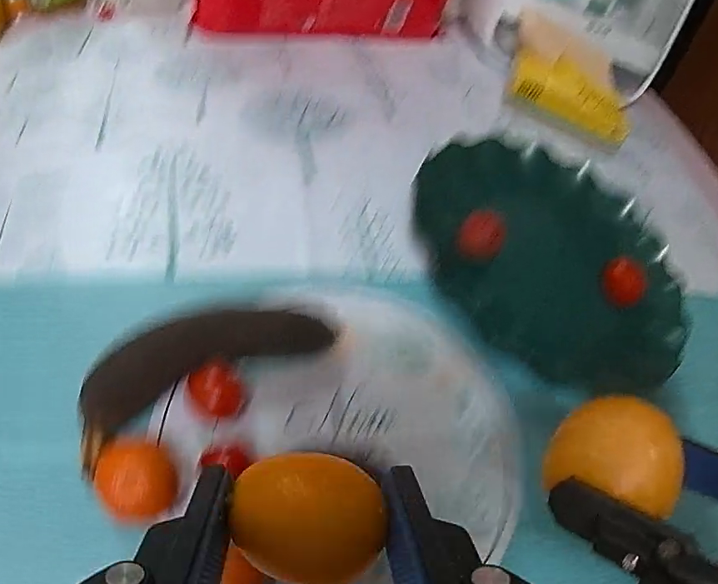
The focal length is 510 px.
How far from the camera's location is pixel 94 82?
0.40m

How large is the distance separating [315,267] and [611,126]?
36.6cm

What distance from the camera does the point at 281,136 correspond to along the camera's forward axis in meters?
0.40

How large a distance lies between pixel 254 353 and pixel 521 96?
0.40 metres

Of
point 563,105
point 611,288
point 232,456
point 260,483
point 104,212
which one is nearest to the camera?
point 260,483

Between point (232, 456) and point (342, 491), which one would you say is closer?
point (342, 491)

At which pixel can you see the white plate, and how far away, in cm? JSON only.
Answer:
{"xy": [436, 371], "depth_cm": 29.6}

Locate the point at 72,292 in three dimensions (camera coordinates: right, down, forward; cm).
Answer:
(-17.0, -0.4, 27.3)

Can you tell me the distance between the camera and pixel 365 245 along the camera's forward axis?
0.34 metres

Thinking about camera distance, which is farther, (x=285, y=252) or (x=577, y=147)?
(x=577, y=147)

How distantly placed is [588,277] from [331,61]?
322mm

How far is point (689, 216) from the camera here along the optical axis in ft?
1.61

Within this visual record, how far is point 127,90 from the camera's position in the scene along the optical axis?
1.317ft

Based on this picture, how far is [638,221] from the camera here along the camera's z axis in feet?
1.32

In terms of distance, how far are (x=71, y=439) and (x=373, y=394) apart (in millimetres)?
164

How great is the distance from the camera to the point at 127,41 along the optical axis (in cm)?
45.8

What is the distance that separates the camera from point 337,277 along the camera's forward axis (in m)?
0.32

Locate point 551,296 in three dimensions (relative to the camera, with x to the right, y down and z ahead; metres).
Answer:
(0.137, 0.001, 0.347)
